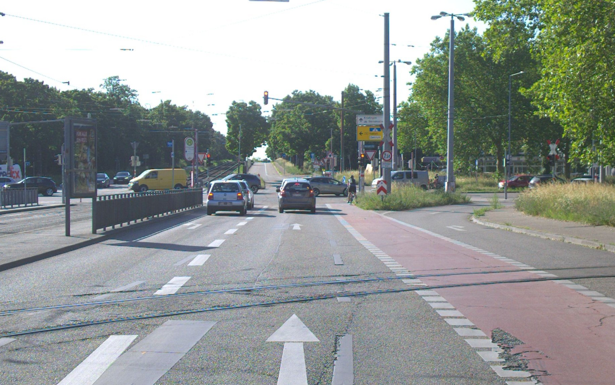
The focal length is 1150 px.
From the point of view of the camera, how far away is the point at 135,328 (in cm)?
1133

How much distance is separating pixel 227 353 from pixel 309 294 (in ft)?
15.4

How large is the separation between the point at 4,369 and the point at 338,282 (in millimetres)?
7647

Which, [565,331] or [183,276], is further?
[183,276]

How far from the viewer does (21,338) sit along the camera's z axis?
34.2 ft

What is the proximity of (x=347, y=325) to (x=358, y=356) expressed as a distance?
190 centimetres

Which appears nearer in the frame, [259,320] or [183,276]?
[259,320]

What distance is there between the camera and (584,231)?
30.2 m

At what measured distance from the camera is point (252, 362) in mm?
9296

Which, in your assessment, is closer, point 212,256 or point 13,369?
point 13,369

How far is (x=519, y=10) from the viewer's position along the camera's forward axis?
36.3 meters

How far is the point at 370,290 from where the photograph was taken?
586 inches

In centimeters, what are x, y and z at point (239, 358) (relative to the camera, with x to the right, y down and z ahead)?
(-57, 139, 967)

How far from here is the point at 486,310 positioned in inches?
503

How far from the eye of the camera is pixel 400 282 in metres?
16.1

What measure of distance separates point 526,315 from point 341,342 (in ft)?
9.26

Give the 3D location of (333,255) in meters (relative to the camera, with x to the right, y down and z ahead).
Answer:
(0.49, 1.19, 21.71)

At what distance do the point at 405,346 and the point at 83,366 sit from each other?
9.63ft

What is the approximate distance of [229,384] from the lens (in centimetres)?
830

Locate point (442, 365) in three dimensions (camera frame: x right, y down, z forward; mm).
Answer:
(1090, 1379, 9244)

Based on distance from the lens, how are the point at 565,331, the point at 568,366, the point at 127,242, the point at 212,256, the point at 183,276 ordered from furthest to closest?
the point at 127,242 → the point at 212,256 → the point at 183,276 → the point at 565,331 → the point at 568,366

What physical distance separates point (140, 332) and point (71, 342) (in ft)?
2.67

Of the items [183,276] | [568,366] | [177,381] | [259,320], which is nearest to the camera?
[177,381]
